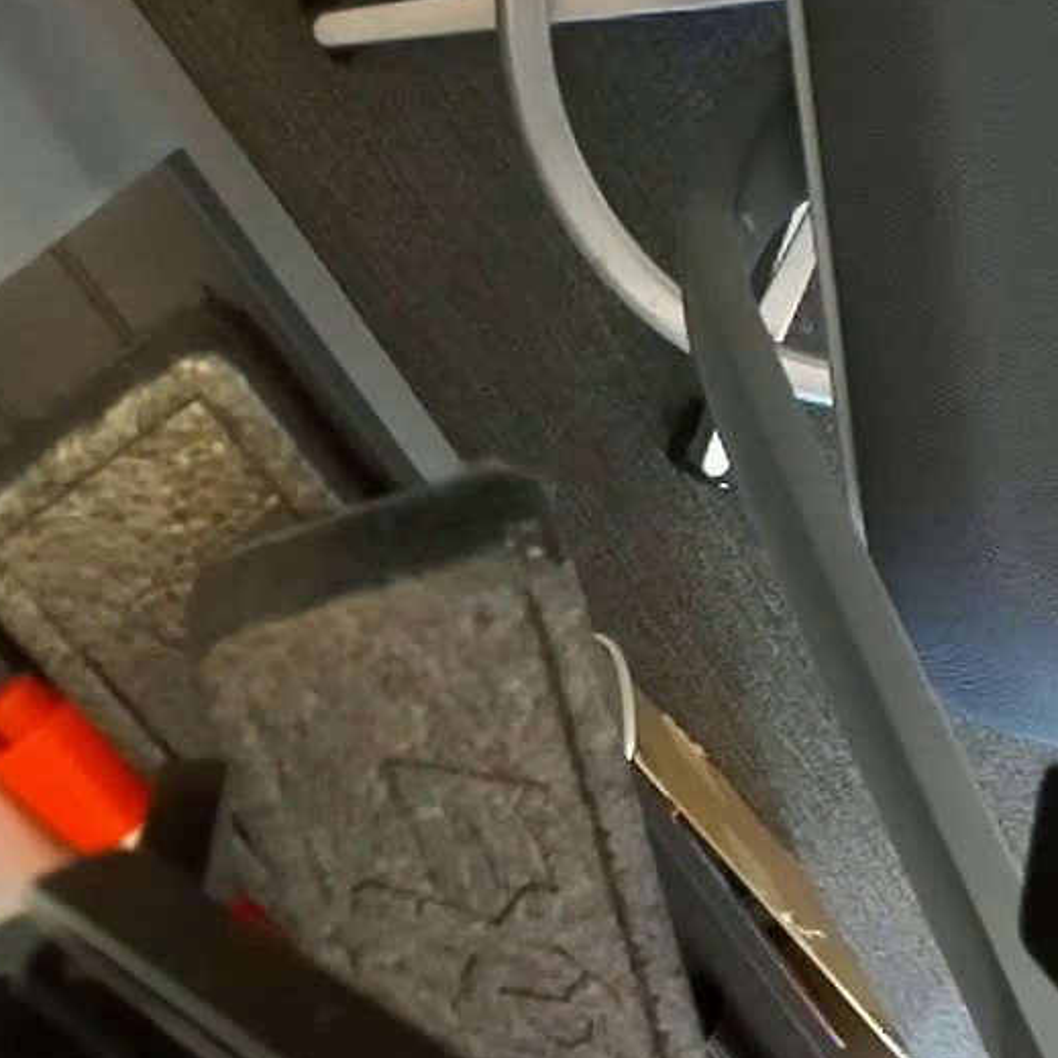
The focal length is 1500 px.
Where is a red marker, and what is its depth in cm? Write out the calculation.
Pixel: (62, 763)
Endpoints: (21, 813), (100, 728)
Apparent size = sqrt((100 - 21)^2 + (813 - 728)^2) = 116 px
True size ≈ 1.8 cm
Depth = focal length * true size / apparent size = 1500 * 1.8 / 116 = 23.3 cm
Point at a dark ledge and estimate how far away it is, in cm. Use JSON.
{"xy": [19, 353], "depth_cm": 22.0}
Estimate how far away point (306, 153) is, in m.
1.038
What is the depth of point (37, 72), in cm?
59.2
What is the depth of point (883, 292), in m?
0.369
